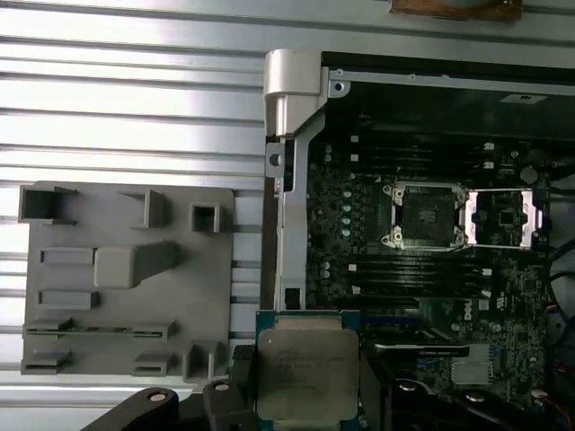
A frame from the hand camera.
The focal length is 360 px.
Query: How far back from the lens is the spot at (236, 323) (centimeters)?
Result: 39.8 cm.
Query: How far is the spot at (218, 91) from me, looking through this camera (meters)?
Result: 0.403 m.
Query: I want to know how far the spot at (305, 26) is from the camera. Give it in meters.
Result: 0.410 m.
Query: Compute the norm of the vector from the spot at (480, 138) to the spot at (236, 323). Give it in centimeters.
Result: 34.0 cm.
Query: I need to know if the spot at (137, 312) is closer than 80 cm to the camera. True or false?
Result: True.
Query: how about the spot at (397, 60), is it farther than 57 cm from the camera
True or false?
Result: False.
